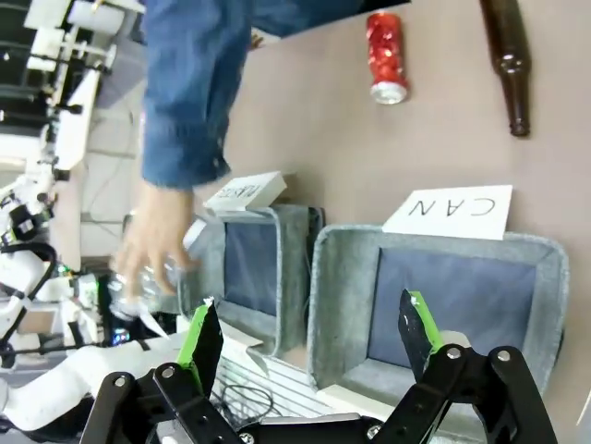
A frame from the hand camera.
- In this picture, how far from the camera is pixel 479,387? I need it in centimetres. No need to be exact.
- 8 centimetres.
- In this picture, how far from the camera is the basket seen at 329,314? I need it in centimetres. No need to be exact.
- 42 centimetres.
- In this picture, how far from the camera is pixel 560,407? I need it in centimetres. No need to be exact.
- 27 centimetres.
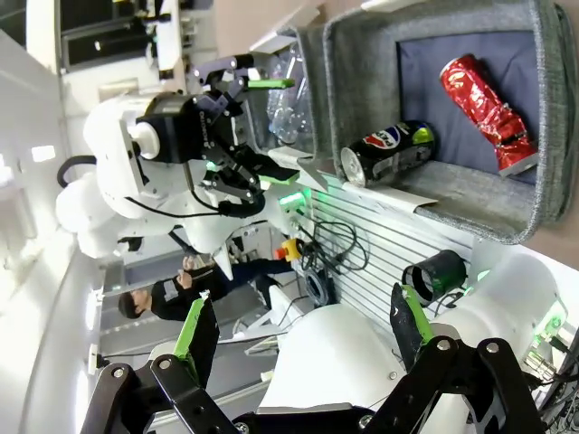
- In this picture, how far from the camera is the basket seen at 542,117? I need it in centimetres. No need to be exact.
- 18 centimetres.
- In this picture, how far from the camera is pixel 379,309? I need it in centimetres. No need to be exact.
- 81 centimetres.
- In this picture, how far from the camera is pixel 116,269? I need it in centimetres. No need to be exact.
- 488 centimetres.
